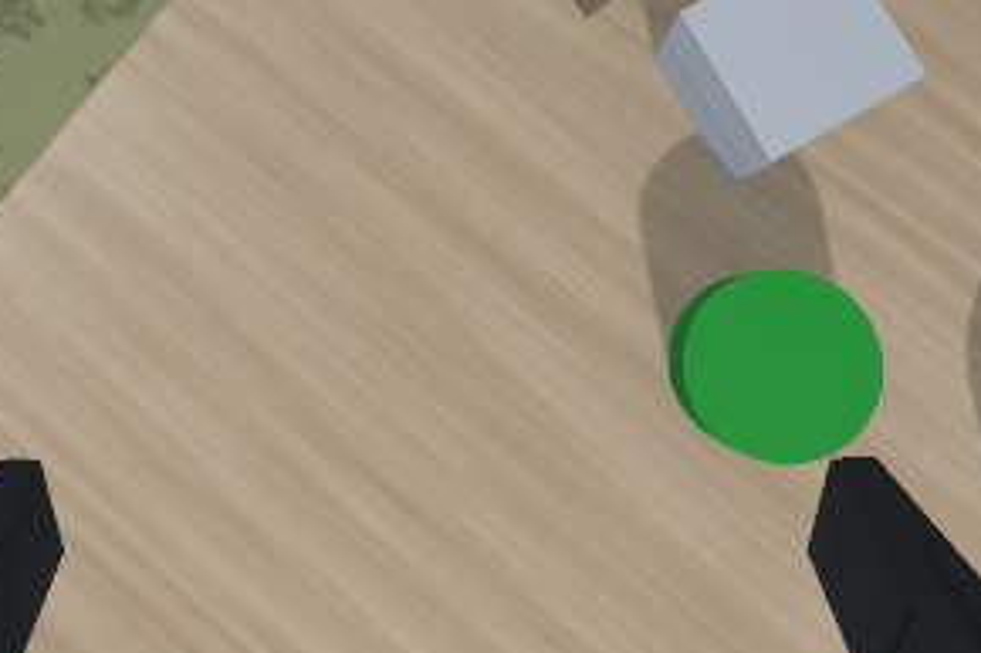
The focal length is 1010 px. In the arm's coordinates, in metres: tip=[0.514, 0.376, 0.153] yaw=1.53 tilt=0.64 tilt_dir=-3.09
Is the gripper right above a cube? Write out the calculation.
Cube: at (786, 55)
Where the gripper would land if it went straight down: (472, 401)
Error right in the image: about 0.072 m
Error up in the image: about 0.079 m
Image right, in the arm's axes = (cos(yaw), sin(yaw)) = (cos(1.53), sin(1.53)) = (0.041, 0.999)
Image up, in the arm's axes = (-sin(yaw), cos(yaw)) = (-0.999, 0.041)
Move = error right * image right + error up * image up = 0.072 * (0.041, 0.999) + 0.079 * (-0.999, 0.041) = (-0.076, 0.075) m
Goal = tip + move = (0.514, 0.376) + (-0.076, 0.075) = (0.438, 0.451) m
Length of the move = sqrt((-0.076)^2 + 0.075^2) = 0.107 m
Lined up (within 0.02 m)? 0.107 >= 0.02, so no
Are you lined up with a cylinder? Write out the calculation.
Cylinder: at (776, 367)
Where the gripper would land if it went straight down: (472, 401)
Error right in the image: about 0.071 m
Error up in the image: about 0.010 m
Image right, in the arm's axes = (cos(yaw), sin(yaw)) = (cos(1.53), sin(1.53)) = (0.041, 0.999)
Image up, in the arm's axes = (-sin(yaw), cos(yaw)) = (-0.999, 0.041)
Move = error right * image right + error up * image up = 0.071 * (0.041, 0.999) + 0.010 * (-0.999, 0.041) = (-0.007, 0.071) m
Goal = tip + move = (0.514, 0.376) + (-0.007, 0.071) = (0.507, 0.447) m
Length of the move = sqrt((-0.007)^2 + 0.071^2) = 0.071 m
Lined up (within 0.02 m)? 0.071 >= 0.02, so no
